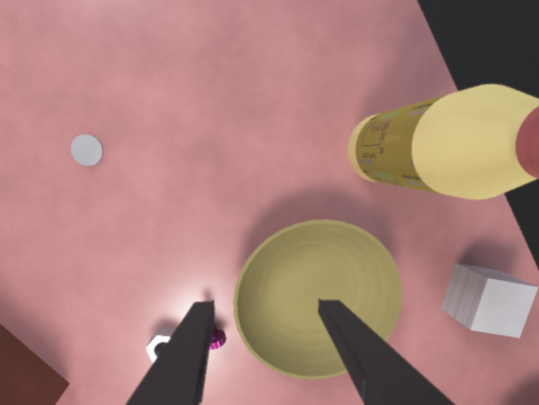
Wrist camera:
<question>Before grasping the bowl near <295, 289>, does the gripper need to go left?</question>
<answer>no</answer>
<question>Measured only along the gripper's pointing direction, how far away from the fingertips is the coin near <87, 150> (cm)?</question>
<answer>Looks like 13 centimetres.</answer>
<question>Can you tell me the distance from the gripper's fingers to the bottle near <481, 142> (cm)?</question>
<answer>Around 11 centimetres, I'd say.</answer>
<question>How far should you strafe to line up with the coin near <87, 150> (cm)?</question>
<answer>Just about 13 centimetres left.</answer>
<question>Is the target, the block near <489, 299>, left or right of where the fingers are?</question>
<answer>The block near <489, 299>? right.</answer>
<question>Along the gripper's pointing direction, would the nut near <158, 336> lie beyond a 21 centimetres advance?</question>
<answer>no</answer>
